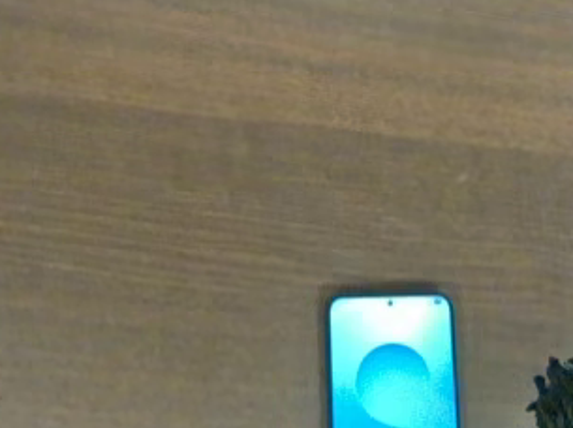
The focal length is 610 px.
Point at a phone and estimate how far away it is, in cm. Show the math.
Pixel: (391, 331)
Opposite edges: (330, 401), (457, 399)
Span in pixels = sqrt((457 - 330)^2 + (401 - 399)^2) = 127 px
Real span ≈ 7.5 cm
Distance from the camera = focal length * real span / span in pixels = 610 * 7.5 / 127 = 36.0 cm
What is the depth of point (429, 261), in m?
0.38
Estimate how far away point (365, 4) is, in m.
0.41
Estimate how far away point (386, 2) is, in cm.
40.7
